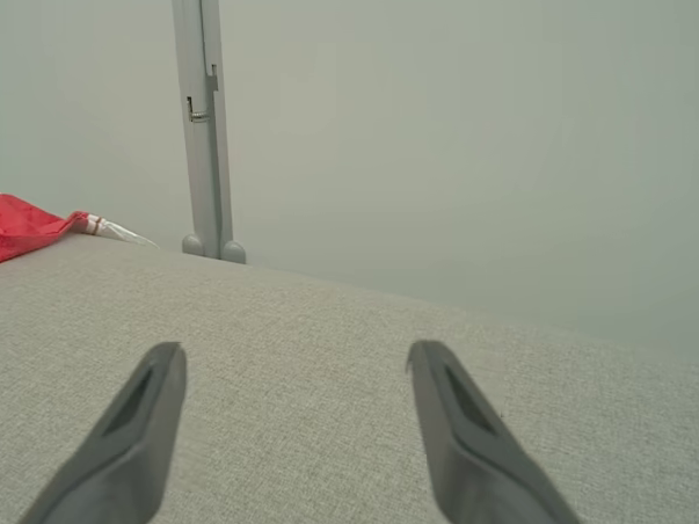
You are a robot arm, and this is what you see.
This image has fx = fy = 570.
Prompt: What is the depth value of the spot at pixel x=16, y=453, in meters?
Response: 0.253 m

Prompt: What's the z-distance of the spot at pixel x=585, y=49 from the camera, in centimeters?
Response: 60.2 cm

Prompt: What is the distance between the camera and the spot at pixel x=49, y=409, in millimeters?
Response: 282 mm

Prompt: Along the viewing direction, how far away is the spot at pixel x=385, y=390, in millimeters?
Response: 320 mm

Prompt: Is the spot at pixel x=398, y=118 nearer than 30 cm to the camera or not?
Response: no

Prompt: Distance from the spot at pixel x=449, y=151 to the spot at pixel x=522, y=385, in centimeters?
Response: 40.2 cm

